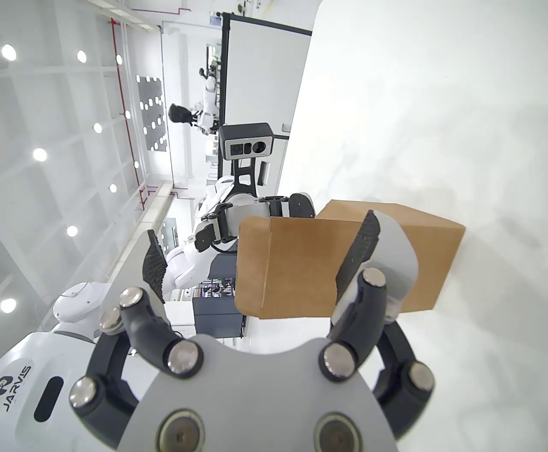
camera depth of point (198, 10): 501 cm
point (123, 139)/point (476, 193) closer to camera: point (476, 193)
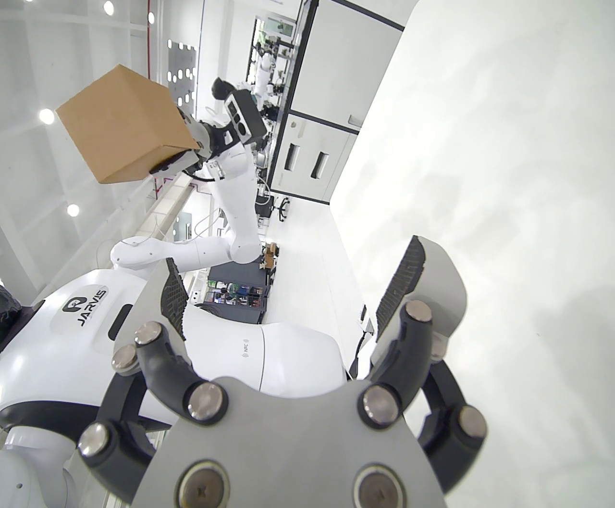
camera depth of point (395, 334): 8 cm
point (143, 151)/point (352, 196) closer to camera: point (143, 151)
